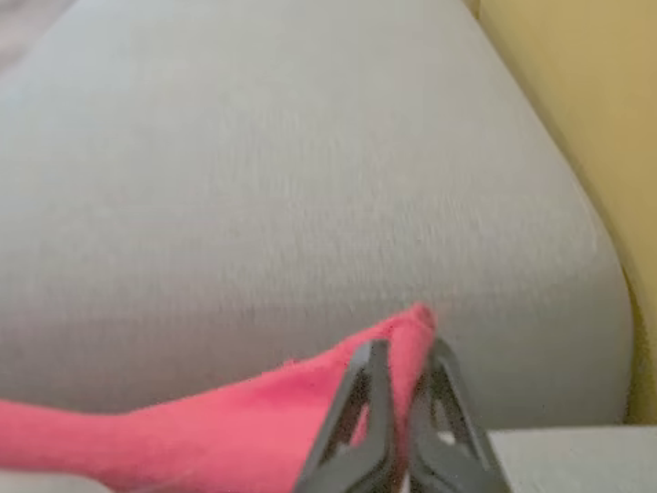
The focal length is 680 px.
Input: How far into the scene is the surface at column 50, row 103, counting from the camera?
A. 1.168 metres B. 0.632 metres C. 2.158 metres
Output: B.
Input: How far into the scene is the surface at column 234, row 116, counting from the camera?
A. 0.896 metres B. 0.372 metres C. 0.577 metres D. 1.392 metres
Output: C.
Input: With the surface at column 499, row 322 as zero, what's the depth of the surface at column 131, row 127?
A. 0.252 metres B. 0.143 metres
Output: B.
Input: I want to know how far the surface at column 131, row 127 is from the surface at column 499, row 322.
A. 0.338 metres B. 0.178 metres
Output: A.
Input: The surface at column 367, row 305 is how far from the surface at column 251, row 353?
A. 0.146 metres B. 0.079 metres C. 0.270 metres
Output: B.
Input: How much distance separates the camera from the surface at column 367, row 305?
A. 0.093 metres B. 0.155 metres C. 0.428 metres D. 0.258 metres
Output: C.
Input: Estimate the true distance between the surface at column 50, row 103 and the surface at column 234, row 116.
A. 0.365 metres B. 0.177 metres C. 0.085 metres
Output: B.
